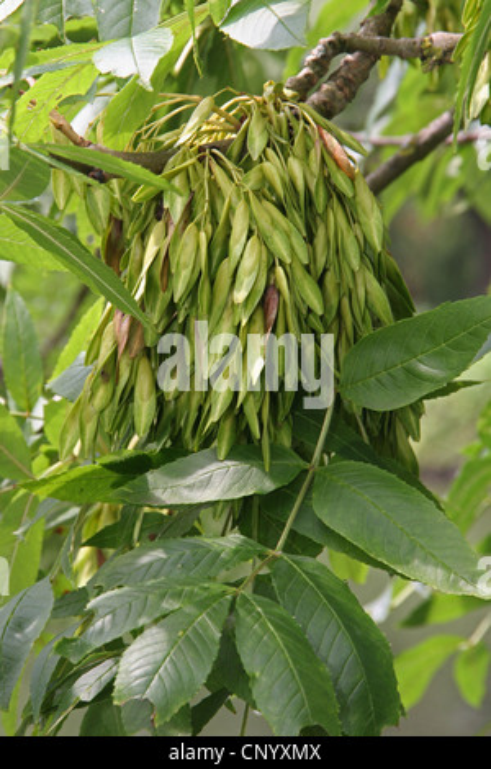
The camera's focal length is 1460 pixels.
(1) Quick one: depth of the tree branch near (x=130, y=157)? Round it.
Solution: 25 inches
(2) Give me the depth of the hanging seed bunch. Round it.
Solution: 24 inches
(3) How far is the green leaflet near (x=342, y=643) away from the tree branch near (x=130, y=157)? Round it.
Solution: 9 inches
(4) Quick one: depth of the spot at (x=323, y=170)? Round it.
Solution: 26 inches
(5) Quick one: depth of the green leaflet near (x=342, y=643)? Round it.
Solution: 23 inches
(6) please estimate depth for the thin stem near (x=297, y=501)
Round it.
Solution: 25 inches
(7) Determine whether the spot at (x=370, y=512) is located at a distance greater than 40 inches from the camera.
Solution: Nope
